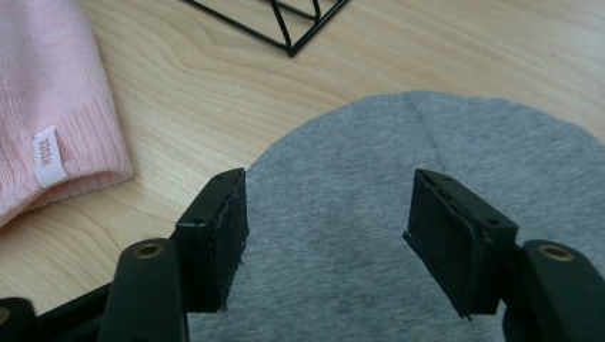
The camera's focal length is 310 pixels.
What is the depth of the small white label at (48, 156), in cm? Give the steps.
Physical span: about 1.2 cm
Endpoints: (36, 160), (59, 154)
Apparent span = sqrt((59 - 36)^2 + (160 - 154)^2) = 24 px
Depth = focal length * physical span / apparent span = 310 * 1.2 / 24 = 15.5 cm
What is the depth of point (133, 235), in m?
0.140
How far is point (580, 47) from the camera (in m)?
0.201
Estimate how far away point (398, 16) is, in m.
0.212
